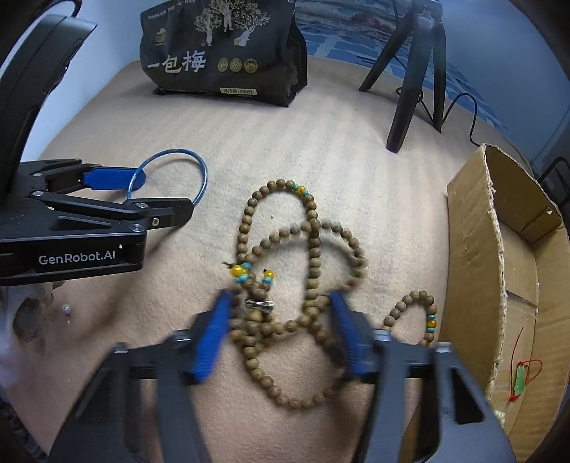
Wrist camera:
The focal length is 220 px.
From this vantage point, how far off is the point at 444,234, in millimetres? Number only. 137
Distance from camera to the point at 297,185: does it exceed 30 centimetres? No
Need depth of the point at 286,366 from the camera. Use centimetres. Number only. 10.1
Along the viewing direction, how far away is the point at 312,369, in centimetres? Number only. 10.0
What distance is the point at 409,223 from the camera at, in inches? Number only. 5.6
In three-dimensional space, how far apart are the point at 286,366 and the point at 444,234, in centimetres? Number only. 14.8
